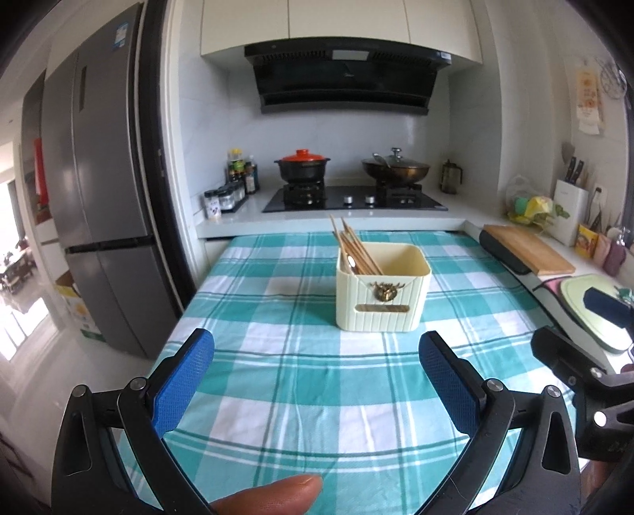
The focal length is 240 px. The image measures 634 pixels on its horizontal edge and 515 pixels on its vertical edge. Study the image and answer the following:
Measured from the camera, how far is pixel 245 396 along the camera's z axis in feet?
1.049

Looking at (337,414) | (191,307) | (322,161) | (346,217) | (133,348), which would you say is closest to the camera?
(337,414)

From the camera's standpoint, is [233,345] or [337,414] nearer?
[337,414]

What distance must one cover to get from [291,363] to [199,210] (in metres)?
0.737

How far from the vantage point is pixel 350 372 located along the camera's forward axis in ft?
1.174

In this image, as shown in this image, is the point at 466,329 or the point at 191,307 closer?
the point at 466,329

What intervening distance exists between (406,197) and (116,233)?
127.5cm

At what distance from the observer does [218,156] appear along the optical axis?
3.380 feet

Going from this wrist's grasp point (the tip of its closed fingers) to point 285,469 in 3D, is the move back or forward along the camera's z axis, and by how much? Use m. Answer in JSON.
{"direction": "forward", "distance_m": 0.089}

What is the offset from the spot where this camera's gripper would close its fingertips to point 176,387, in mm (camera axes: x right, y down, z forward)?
(-52, 13, -57)

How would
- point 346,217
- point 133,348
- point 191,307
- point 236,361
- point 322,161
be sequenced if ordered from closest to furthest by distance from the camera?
point 236,361
point 191,307
point 346,217
point 322,161
point 133,348

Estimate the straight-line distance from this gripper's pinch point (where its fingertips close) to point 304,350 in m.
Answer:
0.298

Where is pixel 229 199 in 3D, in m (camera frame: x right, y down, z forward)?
(-0.348, -0.256, 0.933)

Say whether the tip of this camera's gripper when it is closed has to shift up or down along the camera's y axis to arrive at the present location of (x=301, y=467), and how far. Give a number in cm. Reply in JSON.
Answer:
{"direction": "down", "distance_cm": 21.7}

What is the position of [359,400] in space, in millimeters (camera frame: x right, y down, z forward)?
(65, 200, 310)

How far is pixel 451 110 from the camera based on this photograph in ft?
3.449

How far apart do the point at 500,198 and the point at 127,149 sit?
1.517 m

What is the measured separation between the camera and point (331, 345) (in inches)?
16.18

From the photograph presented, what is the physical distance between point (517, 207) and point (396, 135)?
0.756 meters

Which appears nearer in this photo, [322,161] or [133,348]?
[322,161]

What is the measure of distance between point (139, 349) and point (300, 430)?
138.4cm

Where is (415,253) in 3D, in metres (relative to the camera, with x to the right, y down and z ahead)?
(0.199, -0.018, 0.456)

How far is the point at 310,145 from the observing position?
4.011ft

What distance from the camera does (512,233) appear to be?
0.630 meters

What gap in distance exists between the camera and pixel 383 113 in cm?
112.3

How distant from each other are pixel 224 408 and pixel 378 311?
29.7 cm

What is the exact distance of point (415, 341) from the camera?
15.87 inches
